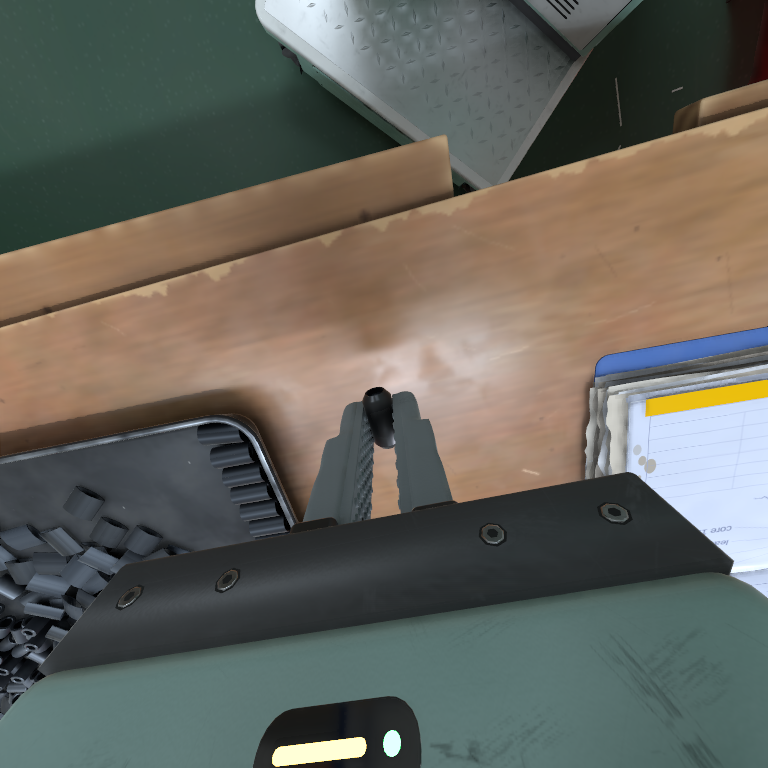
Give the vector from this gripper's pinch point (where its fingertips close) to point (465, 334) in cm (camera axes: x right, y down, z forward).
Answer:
(5.4, -4.7, 4.7)

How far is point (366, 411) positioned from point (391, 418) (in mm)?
12

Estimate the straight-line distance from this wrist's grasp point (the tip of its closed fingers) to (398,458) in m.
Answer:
0.052

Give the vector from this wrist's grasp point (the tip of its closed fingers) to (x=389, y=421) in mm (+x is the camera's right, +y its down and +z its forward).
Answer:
(3, 2, -12)

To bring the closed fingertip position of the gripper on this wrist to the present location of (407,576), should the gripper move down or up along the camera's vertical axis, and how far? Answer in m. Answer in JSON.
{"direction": "down", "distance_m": 0.017}

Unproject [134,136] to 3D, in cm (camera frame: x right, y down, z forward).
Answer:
(-62.0, -61.5, 76.0)

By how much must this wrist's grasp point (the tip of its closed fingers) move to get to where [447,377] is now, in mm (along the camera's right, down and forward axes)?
(44, -20, 59)

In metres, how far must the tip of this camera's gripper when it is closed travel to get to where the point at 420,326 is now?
0.073

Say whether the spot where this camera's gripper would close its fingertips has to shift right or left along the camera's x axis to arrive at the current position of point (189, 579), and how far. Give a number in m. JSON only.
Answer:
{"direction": "left", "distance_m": 0.038}

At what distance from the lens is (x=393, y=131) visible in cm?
66.6

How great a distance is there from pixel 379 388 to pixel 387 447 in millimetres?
28

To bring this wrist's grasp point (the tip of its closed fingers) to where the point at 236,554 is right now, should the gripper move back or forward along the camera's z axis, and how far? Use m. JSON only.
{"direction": "back", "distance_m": 0.088}

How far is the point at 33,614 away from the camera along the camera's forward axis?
28.7 centimetres

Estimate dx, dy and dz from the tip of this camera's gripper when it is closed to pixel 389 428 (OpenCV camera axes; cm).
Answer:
(0.3, 0.5, -1.1)

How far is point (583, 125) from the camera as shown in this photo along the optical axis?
0.756 metres

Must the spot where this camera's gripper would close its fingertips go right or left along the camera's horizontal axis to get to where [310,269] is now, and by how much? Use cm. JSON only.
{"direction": "left", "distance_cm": 4.3}

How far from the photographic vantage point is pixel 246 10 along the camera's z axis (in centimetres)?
67.2

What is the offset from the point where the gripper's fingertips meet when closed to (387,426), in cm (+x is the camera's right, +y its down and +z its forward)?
(0.2, 0.4, -1.2)

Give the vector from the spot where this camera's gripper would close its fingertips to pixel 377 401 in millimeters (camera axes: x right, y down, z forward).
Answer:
(-2, -7, -17)
